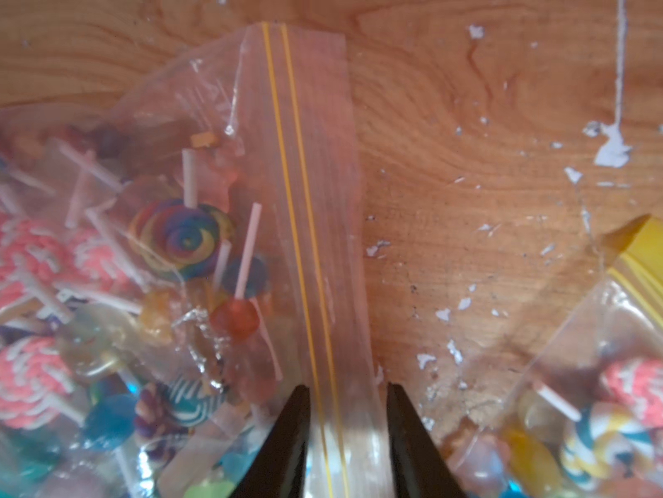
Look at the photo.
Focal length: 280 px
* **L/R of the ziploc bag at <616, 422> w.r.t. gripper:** Right
